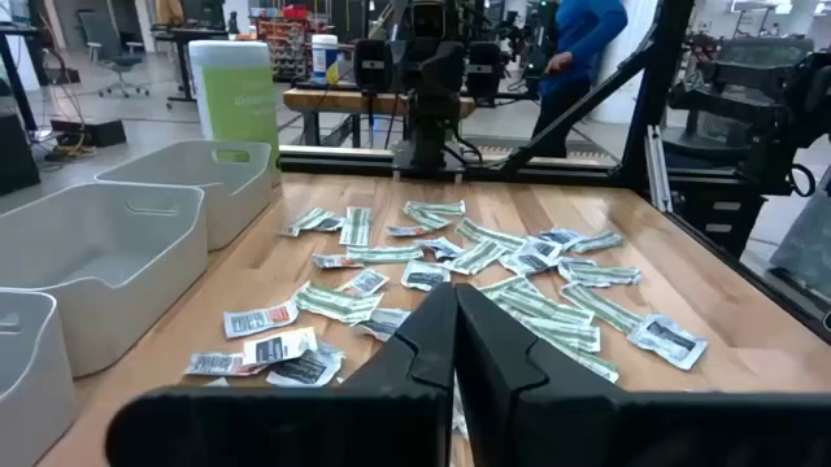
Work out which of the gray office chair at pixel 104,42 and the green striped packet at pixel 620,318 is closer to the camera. green striped packet
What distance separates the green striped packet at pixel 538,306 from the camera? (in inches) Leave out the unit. 15.9
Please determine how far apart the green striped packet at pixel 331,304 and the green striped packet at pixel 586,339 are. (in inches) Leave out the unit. 9.0
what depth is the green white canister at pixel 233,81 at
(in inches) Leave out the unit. 23.3
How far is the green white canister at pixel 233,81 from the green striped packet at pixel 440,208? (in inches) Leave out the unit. 13.6
